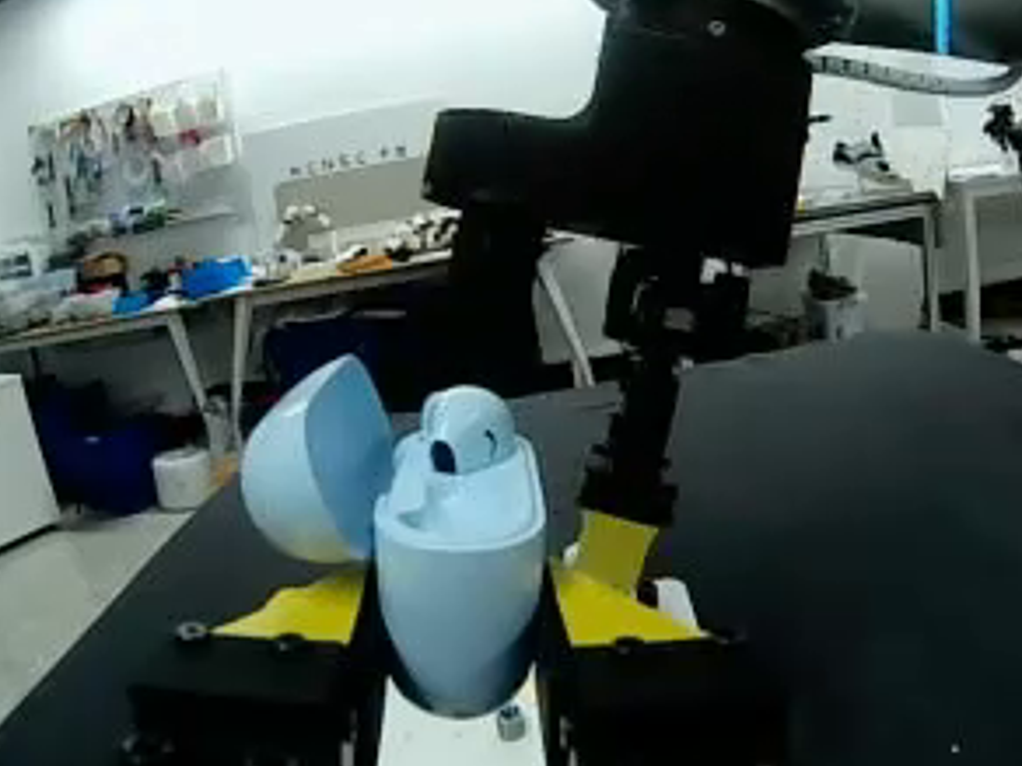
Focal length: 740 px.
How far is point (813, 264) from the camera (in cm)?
301.2
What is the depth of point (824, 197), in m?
2.277
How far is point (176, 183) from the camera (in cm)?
317.4
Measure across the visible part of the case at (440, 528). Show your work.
Physical span ≈ 4.8 cm
Edges: (303, 381), (530, 624)
Span in the image = √((530 − 303)² + (624 − 381)²) = 333 px
